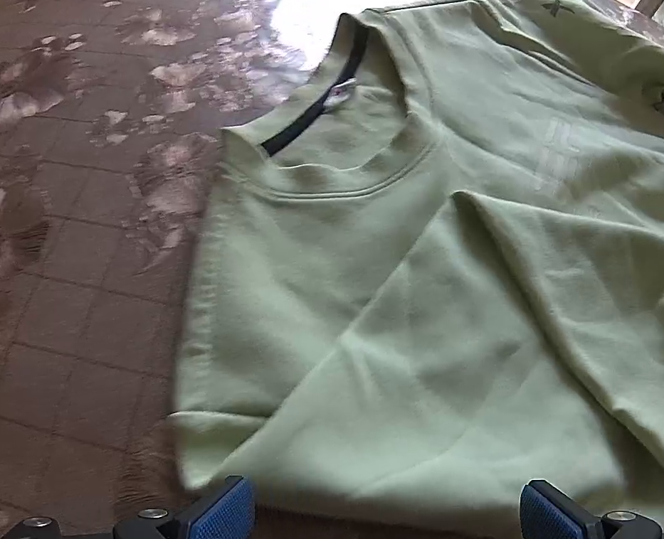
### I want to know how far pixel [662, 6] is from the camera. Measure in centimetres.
197.8 cm

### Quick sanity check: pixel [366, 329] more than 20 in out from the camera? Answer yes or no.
no

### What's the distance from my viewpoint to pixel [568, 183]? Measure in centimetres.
31.3 cm

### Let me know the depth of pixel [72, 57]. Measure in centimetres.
32.0 cm

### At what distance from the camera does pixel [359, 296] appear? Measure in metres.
0.248 m

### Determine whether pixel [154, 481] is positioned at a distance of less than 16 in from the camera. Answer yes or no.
yes

